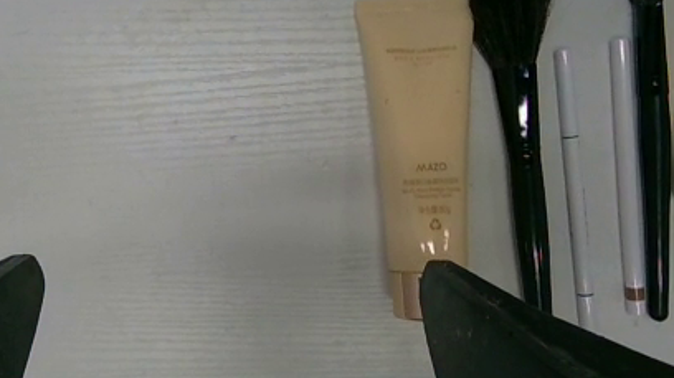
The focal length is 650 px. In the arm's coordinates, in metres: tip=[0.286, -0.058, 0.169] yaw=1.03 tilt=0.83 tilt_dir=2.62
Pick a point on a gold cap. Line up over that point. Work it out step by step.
Gold cap: at (402, 281)
Spot straight below the gripper: (250, 217)
Offset right in the picture ≈ 0.067 m
Offset up in the picture ≈ -0.025 m
Picture right, in the arm's axes = (cos(yaw), sin(yaw)) = (cos(1.03), sin(1.03)) = (0.515, 0.857)
Picture up, in the arm's axes = (-sin(yaw), cos(yaw)) = (-0.857, 0.515)
Move = offset right × picture right + offset up × picture up = 0.067 × (0.515, 0.857) + (-0.025) × (-0.857, 0.515) = (0.056, 0.045) m
Goal = tip + move = (0.286, -0.058) + (0.056, 0.045) = (0.342, -0.013) m
Distance to move = √(0.056² + 0.045²) = 0.072 m
Lined up to begin with (within 0.02 m)? 0.072 ≥ 0.02, so no
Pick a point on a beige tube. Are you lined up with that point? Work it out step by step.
Beige tube: at (413, 37)
Spot straight below the gripper: (250, 217)
Offset right in the picture ≈ 0.073 m
Offset up in the picture ≈ 0.081 m
Picture right, in the arm's axes = (cos(yaw), sin(yaw)) = (cos(1.03), sin(1.03)) = (0.515, 0.857)
Picture up, in the arm's axes = (-sin(yaw), cos(yaw)) = (-0.857, 0.515)
Move = offset right × picture right + offset up × picture up = 0.073 × (0.515, 0.857) + 0.081 × (-0.857, 0.515) = (-0.032, 0.104) m
Goal = tip + move = (0.286, -0.058) + (-0.032, 0.104) = (0.254, 0.046) m
Distance to move = √((-0.032)² + 0.104²) = 0.109 m
Lined up (within 0.02 m)? 0.109 ≥ 0.02, so no
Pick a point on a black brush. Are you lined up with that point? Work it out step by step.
Black brush: at (509, 4)
Spot straight below the gripper: (250, 217)
Offset right in the picture ≈ 0.112 m
Offset up in the picture ≈ 0.094 m
Picture right, in the arm's axes = (cos(yaw), sin(yaw)) = (cos(1.03), sin(1.03)) = (0.515, 0.857)
Picture up, in the arm's axes = (-sin(yaw), cos(yaw)) = (-0.857, 0.515)
Move = offset right × picture right + offset up × picture up = 0.112 × (0.515, 0.857) + 0.094 × (-0.857, 0.515) = (-0.023, 0.144) m
Goal = tip + move = (0.286, -0.058) + (-0.023, 0.144) = (0.263, 0.086) m
Distance to move = √((-0.023)² + 0.144²) = 0.146 m
Lined up (within 0.02 m)? 0.146 ≥ 0.02, so no
